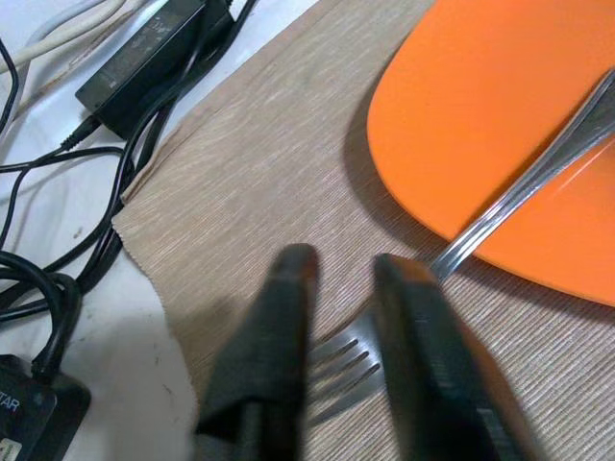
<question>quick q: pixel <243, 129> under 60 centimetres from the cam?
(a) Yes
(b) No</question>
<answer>a</answer>
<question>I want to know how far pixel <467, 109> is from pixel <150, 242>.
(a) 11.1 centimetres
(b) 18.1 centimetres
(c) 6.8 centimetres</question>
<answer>b</answer>
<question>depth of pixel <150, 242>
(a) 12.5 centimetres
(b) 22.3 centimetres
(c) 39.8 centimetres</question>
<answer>b</answer>
